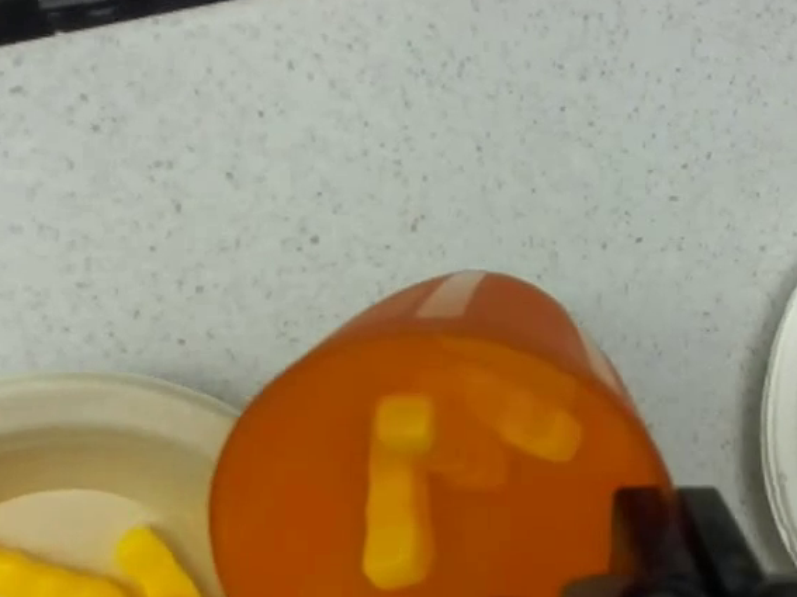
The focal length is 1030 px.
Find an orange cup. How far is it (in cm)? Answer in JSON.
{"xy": [468, 342], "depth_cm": 17.2}
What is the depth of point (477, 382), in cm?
17.4
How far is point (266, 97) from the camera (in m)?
0.30
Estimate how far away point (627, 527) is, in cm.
15.5
